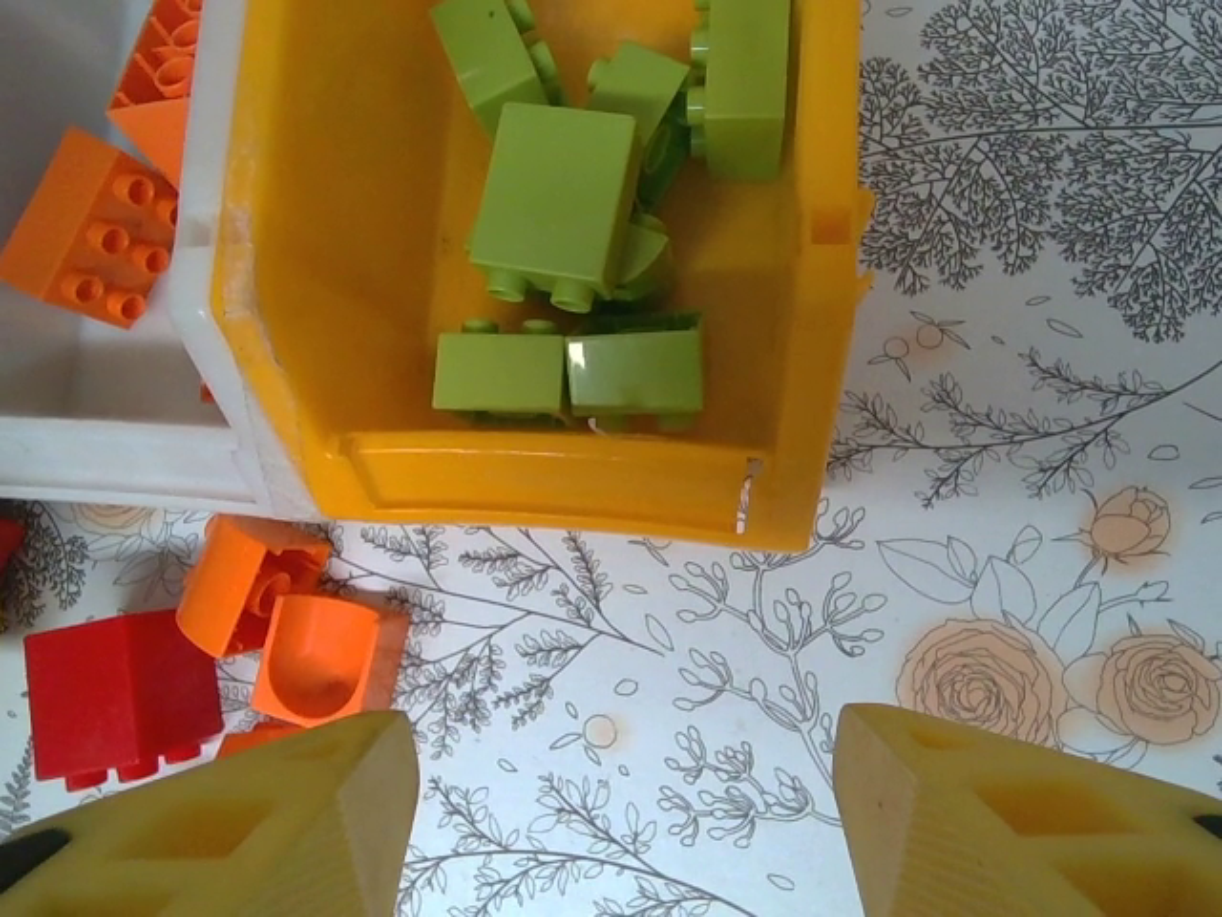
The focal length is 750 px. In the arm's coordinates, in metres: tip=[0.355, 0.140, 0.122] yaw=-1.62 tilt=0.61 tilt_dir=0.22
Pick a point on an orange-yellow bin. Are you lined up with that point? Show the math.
Orange-yellow bin: at (556, 480)
Going straight down, the gripper lands at: (696, 650)
Error right in the image ≈ -0.026 m
Error up in the image ≈ 0.041 m
Image right, in the arm's axes = (cos(yaw), sin(yaw)) = (cos(-1.62), sin(-1.62)) = (-0.049, -0.999)
Image up, in the arm's axes = (-sin(yaw), cos(yaw)) = (0.999, -0.049)
Move = error right × image right + error up × image up = -0.026 × (-0.049, -0.999) + 0.041 × (0.999, -0.049) = (0.042, 0.024) m
Goal = tip + move = (0.355, 0.140) + (0.042, 0.024) = (0.397, 0.164) m
Distance to move = √(0.042² + 0.024²) = 0.048 m
Lined up (within 0.02 m)? 0.048 ≥ 0.02, so no
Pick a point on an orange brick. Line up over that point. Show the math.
Orange brick: at (289, 612)
Going straight down, the gripper lands at: (696, 650)
Error right in the image ≈ -0.108 m
Error up in the image ≈ 0.011 m
Image right, in the arm's axes = (cos(yaw), sin(yaw)) = (cos(-1.62), sin(-1.62)) = (-0.049, -0.999)
Image up, in the arm's axes = (-sin(yaw), cos(yaw)) = (0.999, -0.049)
Move = error right × image right + error up × image up = -0.108 × (-0.049, -0.999) + 0.011 × (0.999, -0.049) = (0.016, 0.107) m
Goal = tip + move = (0.355, 0.140) + (0.016, 0.107) = (0.371, 0.247) m
Distance to move = √(0.016² + 0.107²) = 0.108 m
Lined up before the move (within 0.02 m)? 0.108 ≥ 0.02, so no
